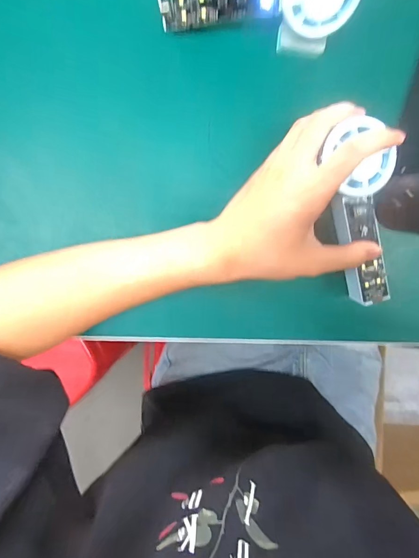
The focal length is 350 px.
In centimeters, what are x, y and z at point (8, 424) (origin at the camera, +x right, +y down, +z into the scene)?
(-12.3, 8.9, 21.8)

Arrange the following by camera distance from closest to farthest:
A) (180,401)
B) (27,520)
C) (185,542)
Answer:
1. (27,520)
2. (185,542)
3. (180,401)

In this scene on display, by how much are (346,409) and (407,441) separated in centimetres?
66.3

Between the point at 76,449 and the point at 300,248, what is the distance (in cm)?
110.0

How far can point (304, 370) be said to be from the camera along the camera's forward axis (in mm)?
508

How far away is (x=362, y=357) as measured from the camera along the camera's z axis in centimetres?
54.4

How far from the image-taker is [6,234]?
1.010 feet

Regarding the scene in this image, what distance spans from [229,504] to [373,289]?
0.672ft

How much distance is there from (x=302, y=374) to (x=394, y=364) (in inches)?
28.20

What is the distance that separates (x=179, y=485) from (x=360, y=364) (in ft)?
1.158

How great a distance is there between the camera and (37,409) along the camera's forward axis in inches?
9.60

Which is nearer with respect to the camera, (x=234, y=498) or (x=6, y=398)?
(x=6, y=398)

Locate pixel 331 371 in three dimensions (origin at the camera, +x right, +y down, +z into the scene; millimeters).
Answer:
(180, 137, 522)

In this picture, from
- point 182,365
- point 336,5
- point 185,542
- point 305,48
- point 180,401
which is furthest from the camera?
point 182,365

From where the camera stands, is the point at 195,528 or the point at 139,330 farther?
the point at 139,330

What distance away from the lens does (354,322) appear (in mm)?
342

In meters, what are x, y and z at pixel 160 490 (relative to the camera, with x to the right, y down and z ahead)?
(-0.039, 0.168, 0.284)

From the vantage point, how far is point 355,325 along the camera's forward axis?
34.2 centimetres

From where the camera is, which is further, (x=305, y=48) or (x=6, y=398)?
(x=305, y=48)

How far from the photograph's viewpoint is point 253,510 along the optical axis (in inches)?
10.93

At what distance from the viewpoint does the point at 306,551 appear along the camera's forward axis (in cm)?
25.8

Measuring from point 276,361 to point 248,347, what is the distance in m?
0.043

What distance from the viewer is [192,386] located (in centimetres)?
47.7
